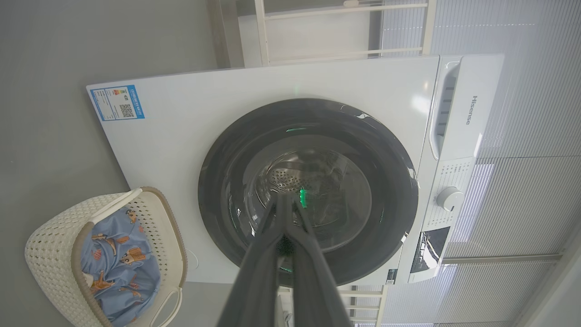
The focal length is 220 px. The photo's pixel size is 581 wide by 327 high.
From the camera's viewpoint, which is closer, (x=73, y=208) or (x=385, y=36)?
(x=73, y=208)

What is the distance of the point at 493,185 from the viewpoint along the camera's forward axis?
1239 mm

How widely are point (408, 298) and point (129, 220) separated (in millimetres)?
1957

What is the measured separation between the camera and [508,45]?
0.973 metres

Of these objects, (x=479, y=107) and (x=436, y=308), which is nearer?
(x=479, y=107)

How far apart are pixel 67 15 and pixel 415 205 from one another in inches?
31.13

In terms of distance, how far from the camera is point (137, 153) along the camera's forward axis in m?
0.487

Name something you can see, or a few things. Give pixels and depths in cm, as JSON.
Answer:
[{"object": "white dial", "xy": [450, 198], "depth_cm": 45.9}]

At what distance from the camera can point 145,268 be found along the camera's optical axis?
18.90 inches

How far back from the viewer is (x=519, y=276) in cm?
146.7

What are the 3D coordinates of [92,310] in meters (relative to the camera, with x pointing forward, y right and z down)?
(0.310, -0.289, 0.226)

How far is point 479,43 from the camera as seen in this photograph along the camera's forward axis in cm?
98.5

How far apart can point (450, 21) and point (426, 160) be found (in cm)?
92.5

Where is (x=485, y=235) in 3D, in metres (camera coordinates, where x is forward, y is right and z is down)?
(1.374, 1.250, 0.498)

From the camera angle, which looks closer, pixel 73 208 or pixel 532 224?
pixel 73 208

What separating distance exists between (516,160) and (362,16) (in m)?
1.138

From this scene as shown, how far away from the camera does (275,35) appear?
1.052 m

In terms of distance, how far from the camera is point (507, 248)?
1.395 m
